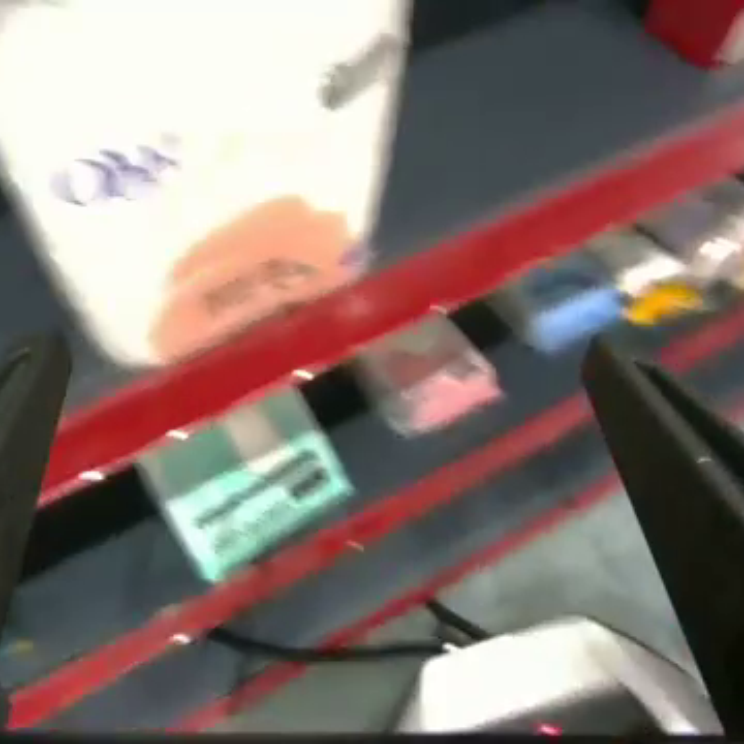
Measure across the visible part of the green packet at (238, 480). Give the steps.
True size ~ 17.3 cm
Edge pixels: (168, 524), (319, 430)
Size in the image = sqrt((319 - 168)**2 + (524 - 430)**2) = 178 px
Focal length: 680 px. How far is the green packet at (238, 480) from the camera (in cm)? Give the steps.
Depth = focal length * true size / size in the image = 680 * 17.3 / 178 = 66.1 cm
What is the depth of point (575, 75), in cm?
41.1
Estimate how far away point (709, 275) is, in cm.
84.9
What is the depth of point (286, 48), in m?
0.23
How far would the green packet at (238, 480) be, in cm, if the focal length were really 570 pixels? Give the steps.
Depth = focal length * true size / size in the image = 570 * 17.3 / 178 = 55.4 cm
